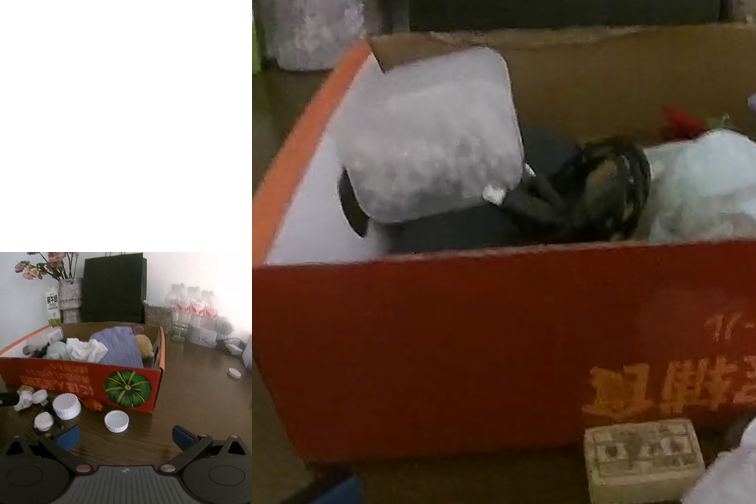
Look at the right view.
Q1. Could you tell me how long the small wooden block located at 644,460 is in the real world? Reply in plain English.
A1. I'd put the small wooden block located at 644,460 at 3.3 centimetres.

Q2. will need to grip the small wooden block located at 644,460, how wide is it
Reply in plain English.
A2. It's about 2.3 centimetres across.

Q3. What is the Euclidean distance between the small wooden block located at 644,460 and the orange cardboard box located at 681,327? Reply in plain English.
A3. That's roughly 3.9 centimetres.

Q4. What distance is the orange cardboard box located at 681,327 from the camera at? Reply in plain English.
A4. Somewhere near 17.5 centimetres.

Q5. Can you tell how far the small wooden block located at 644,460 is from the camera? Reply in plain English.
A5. Roughly 18.4 centimetres from the viewpoint.

